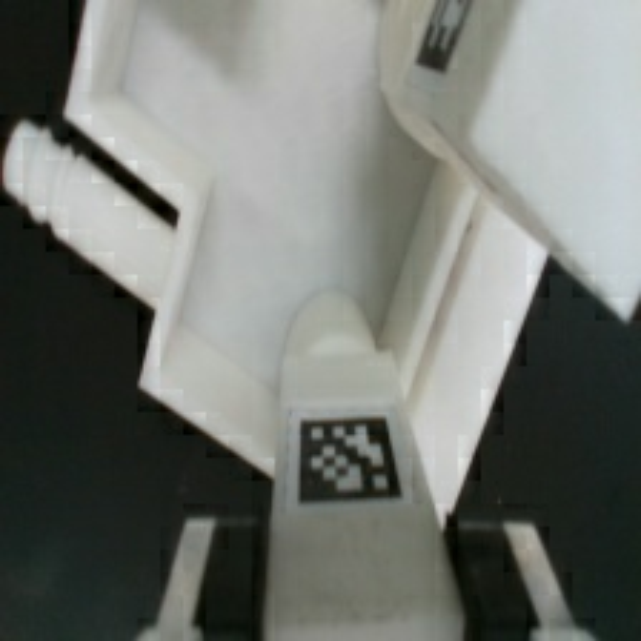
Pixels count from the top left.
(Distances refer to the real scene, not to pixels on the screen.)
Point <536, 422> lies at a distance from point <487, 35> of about 129 millimeters.
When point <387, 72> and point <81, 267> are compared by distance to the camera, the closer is point <387, 72>.
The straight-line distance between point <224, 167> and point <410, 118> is 60 millimeters.
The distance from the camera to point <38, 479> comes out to 159 millimeters.
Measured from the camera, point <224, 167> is 142 millimeters away.
